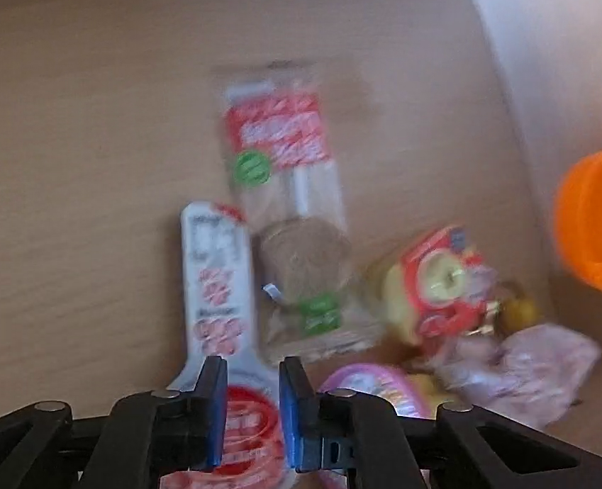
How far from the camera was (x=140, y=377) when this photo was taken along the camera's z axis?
19.0 cm

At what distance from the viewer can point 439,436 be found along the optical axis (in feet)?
0.300

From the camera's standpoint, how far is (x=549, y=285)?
1.059 ft

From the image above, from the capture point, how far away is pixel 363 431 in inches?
3.58

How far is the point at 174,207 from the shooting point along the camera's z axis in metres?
0.203

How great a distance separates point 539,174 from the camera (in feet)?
1.039

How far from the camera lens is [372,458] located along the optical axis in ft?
0.260

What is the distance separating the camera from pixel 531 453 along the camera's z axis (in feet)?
0.259
